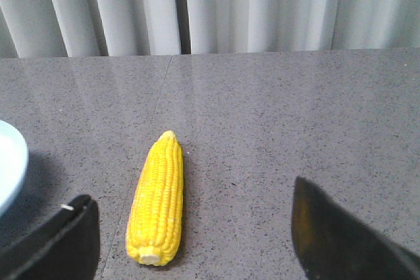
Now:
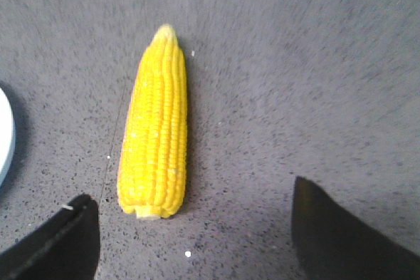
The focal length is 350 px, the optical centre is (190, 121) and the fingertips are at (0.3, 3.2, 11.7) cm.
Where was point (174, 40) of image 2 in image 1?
[174, 139]
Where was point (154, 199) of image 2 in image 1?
[156, 238]
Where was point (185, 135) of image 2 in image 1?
[181, 201]
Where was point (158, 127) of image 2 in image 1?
[162, 189]
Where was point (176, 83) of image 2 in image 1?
[175, 163]
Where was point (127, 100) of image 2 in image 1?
[135, 183]
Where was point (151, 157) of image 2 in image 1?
[155, 209]
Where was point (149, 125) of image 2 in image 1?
[155, 188]
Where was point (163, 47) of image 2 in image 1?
[166, 141]
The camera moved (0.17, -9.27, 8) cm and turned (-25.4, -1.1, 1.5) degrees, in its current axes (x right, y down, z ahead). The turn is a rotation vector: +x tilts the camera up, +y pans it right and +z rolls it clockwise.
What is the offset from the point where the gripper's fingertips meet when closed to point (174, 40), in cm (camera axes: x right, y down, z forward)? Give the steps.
Match in image 1: (174, 139)
Lens distortion: small
With the camera's turn undone = (174, 139) rotated by (25.4, 1.1, -1.5) degrees = (178, -23)
Disparity in y = -23 - 40 = -63 px
Pixels from centre = -23 - 121 = -144 px
Depth = (focal length * move down - pixels from centre * move ahead) / disparity = (350 * (-9.27) - (-144) * 8) / (-63) = (-3244.5 - (-1152)) / (-63) = -2092.5 / (-63) = 33.2 cm
Right of the camera = (x - centre x) * depth / focal length = (174 - 190) * 33.2 / 350 = -1.5 cm
Down from the camera = (y - centre y) * depth / focal length = (40 - 121) * 33.2 / 350 = -7.7 cm
From the fingertips = (right, down, depth) - fingertips = (-1.5, -7.7, 33.2) - (0.3, 3.2, 11.7) = (-1.8, -10.9, 21.5) cm
Between the fingers? no
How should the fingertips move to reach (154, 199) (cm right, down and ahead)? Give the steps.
Match in image 1: (156, 238)
Lens distortion: small
With the camera's turn undone = (156, 238) rotated by (25.4, 1.1, -1.5) degrees = (165, 79)
Disparity in y = 79 - 199 = -120 px
Pixels from centre = 79 - 121 = -42 px
Depth = (focal length * move down - pixels from centre * move ahead) / disparity = (350 * (-9.27) - (-42) * 8) / (-120) = (-3244.5 - (-336)) / (-120) = -2908.5 / (-120) = 24.2 cm
Right of the camera = (x - centre x) * depth / focal length = (154 - 190) * 24.2 / 350 = -2.5 cm
Down from the camera = (y - centre y) * depth / focal length = (199 - 121) * 24.2 / 350 = 5.4 cm
From the fingertips = (right, down, depth) - fingertips = (-2.5, 5.4, 24.2) - (0.3, 3.2, 11.7) = (-2.8, 2.2, 12.5) cm
Between the fingers? no
